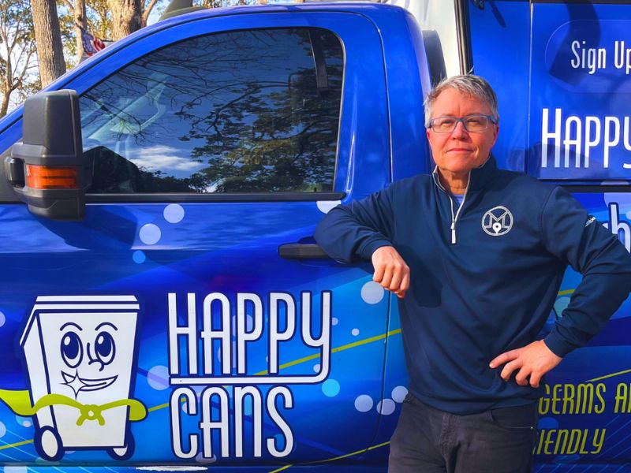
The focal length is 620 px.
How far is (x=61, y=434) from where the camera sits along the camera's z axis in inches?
75.9

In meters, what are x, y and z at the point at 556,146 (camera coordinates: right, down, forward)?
(0.77, -0.29, 1.98)

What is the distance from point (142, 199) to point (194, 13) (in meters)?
0.67

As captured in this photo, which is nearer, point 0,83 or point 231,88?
point 231,88

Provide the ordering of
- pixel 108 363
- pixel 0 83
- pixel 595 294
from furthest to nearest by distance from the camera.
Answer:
1. pixel 0 83
2. pixel 108 363
3. pixel 595 294

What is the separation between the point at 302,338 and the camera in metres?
1.89

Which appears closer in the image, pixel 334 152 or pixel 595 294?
pixel 595 294

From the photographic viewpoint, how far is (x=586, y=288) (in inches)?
61.4

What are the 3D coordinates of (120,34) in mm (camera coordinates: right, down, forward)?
(-3147, -3262, 9984)

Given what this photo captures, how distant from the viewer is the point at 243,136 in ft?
6.65

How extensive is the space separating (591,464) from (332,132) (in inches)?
54.4

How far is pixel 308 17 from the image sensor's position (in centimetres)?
207

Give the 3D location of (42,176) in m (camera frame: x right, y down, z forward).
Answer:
(-0.78, -0.17, 1.77)

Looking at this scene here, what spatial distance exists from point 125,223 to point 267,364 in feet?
2.03

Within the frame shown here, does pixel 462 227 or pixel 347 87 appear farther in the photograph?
pixel 347 87

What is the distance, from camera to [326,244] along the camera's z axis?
1.77 metres

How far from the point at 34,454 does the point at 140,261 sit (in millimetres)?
705

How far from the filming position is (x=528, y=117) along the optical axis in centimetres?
198

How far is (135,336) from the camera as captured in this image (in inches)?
74.1

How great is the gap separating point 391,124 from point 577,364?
0.96m

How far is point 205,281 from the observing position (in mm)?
1879

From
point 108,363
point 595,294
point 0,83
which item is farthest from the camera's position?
point 0,83

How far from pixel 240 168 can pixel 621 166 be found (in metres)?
1.23
